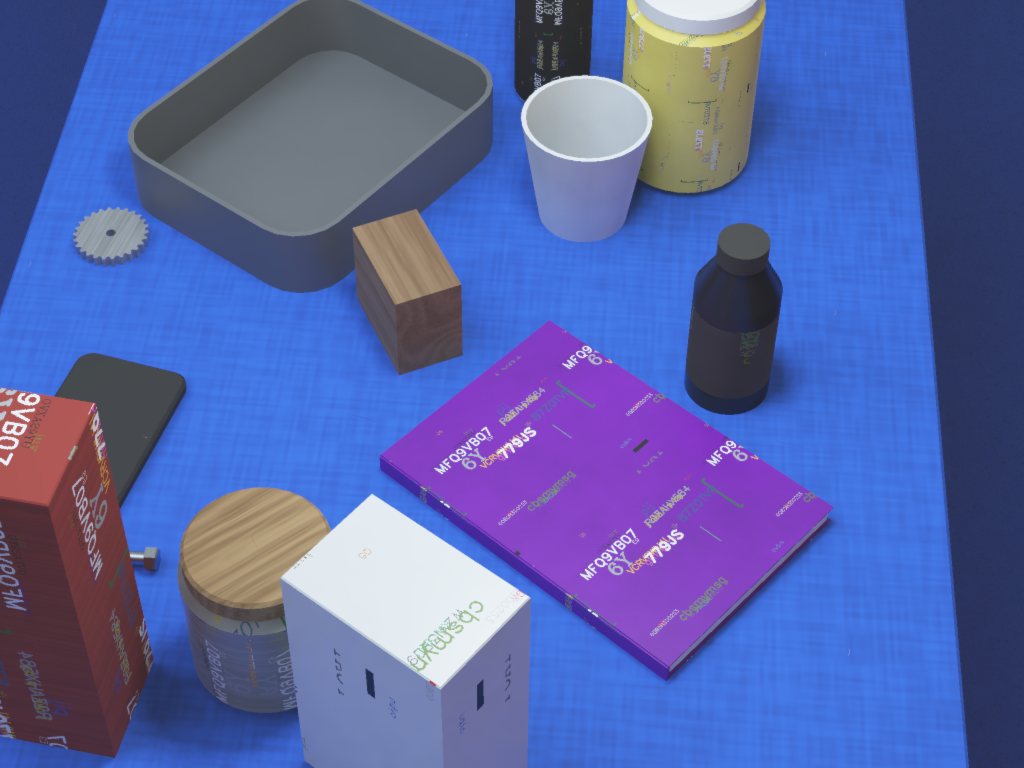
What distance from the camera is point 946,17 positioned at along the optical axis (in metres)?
2.632

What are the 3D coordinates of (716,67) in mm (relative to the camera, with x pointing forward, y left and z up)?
(1263, -128, 199)

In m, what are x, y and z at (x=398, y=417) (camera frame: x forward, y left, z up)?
(1.214, 0.069, -0.020)

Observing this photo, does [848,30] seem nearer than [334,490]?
No

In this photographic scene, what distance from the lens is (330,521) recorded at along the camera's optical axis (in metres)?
1.161

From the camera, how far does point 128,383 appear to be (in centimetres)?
122.0

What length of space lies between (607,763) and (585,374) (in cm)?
26.4

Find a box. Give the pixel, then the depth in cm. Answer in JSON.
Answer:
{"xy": [405, 650], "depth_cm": 90.7}

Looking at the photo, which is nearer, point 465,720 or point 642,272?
point 465,720

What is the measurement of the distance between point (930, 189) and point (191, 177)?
50.50 inches

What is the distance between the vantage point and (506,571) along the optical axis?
3.731 feet

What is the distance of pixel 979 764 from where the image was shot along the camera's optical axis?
188.1cm

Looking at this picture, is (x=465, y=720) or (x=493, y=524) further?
(x=493, y=524)

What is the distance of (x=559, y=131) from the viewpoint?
4.334ft

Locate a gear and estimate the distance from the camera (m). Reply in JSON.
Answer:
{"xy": [111, 237], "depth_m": 1.306}

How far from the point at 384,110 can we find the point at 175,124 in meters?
0.146

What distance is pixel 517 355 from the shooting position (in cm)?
123.1

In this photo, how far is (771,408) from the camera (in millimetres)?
1220

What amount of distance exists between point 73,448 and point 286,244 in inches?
14.14
